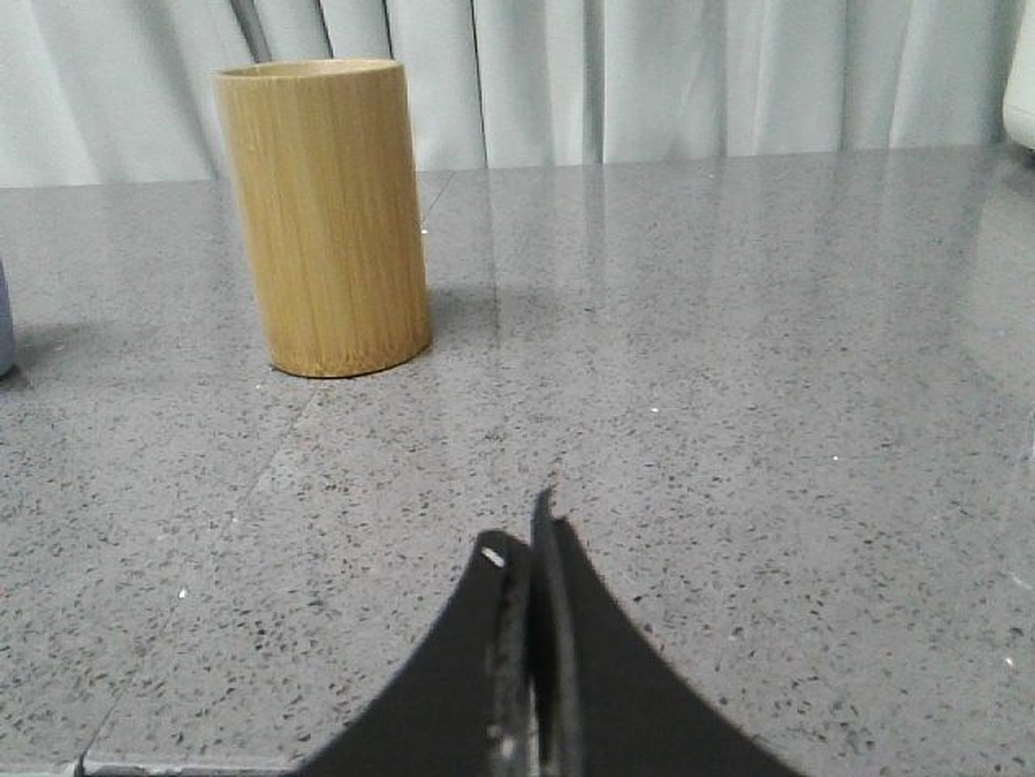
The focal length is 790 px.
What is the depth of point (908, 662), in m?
0.201
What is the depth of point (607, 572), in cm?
23.7
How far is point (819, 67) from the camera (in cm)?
69.5
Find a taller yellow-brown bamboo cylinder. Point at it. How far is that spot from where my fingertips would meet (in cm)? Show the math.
Where the fingertips would meet: pixel (532, 588), depth ≈ 11.7 cm
Taller yellow-brown bamboo cylinder: pixel (325, 216), depth ≈ 33.2 cm
Forward = object depth - fingertip depth = 33.2 - 11.7 = 21.5 cm
Right of the fingertips ≈ -8.1 cm
Down from the fingertips ≈ -9.6 cm
Distance = √(forward² + right² + down²) = √(21.5² + (-8.1)² + (-9.6)²) = 24.9 cm
